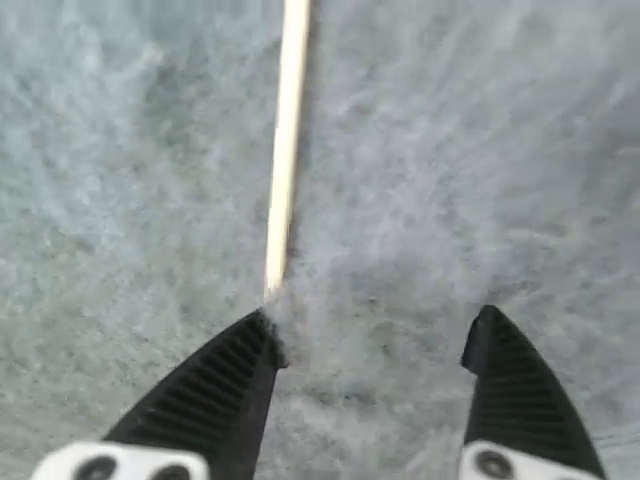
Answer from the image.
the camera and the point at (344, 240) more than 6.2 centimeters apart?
yes
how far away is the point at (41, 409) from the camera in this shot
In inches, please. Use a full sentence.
The point at (41, 409) sits 6.8 inches from the camera.
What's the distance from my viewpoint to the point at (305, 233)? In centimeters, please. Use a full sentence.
The point at (305, 233) has a depth from the camera of 14.3 centimeters.
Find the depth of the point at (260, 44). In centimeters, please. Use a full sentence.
The distance from the camera to the point at (260, 44) is 11.8 centimeters.
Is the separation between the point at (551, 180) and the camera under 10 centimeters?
no
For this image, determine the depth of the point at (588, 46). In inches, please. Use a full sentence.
From the lens, the point at (588, 46) is about 4.7 inches away.
